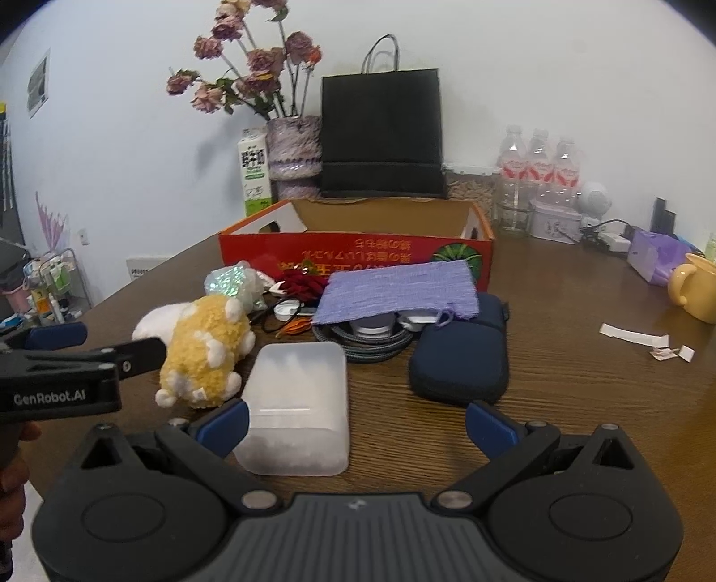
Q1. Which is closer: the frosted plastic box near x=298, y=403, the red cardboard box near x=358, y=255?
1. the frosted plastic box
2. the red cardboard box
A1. 1

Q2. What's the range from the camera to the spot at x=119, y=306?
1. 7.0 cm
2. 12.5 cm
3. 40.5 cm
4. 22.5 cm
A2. 3

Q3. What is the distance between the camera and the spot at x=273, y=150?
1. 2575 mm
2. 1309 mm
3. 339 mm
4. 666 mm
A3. 4

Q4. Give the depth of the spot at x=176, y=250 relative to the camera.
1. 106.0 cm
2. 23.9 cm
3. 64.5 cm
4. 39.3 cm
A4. 1

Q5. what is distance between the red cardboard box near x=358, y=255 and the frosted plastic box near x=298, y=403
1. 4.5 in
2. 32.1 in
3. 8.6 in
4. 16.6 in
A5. 3

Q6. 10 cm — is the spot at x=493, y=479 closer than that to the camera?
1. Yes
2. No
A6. 1

